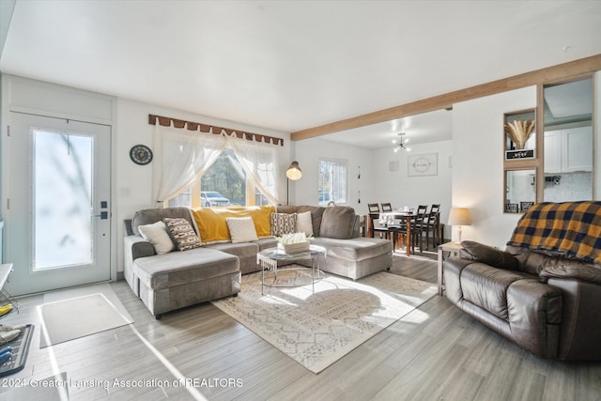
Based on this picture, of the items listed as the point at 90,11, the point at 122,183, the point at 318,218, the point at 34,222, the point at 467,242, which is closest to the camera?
the point at 90,11

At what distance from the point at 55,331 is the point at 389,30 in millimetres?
3915

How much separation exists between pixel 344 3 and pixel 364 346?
2601mm

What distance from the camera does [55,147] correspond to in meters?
3.37

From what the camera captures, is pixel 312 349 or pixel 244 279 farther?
pixel 244 279

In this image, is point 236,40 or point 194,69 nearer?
point 236,40

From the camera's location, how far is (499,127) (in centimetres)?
327

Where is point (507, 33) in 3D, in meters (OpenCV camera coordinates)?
(1.79, -1.44, 2.29)

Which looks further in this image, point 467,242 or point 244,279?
point 244,279

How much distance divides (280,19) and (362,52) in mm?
911

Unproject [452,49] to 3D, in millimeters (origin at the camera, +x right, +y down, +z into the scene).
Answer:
(1450, -1445, 2535)

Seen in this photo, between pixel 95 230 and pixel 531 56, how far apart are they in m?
5.54

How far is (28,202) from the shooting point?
317cm

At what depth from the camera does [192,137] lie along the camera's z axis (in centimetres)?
445

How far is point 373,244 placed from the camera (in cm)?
394

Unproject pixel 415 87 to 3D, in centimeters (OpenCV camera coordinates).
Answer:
(150, -147, 347)

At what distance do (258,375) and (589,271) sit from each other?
2.32m

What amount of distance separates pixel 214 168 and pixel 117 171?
147 centimetres

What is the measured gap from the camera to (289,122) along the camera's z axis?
204 inches

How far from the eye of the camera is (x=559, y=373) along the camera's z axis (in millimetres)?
1780

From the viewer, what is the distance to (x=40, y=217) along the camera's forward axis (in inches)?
128

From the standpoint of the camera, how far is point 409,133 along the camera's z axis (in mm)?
6117

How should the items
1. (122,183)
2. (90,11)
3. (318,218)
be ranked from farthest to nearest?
(318,218), (122,183), (90,11)
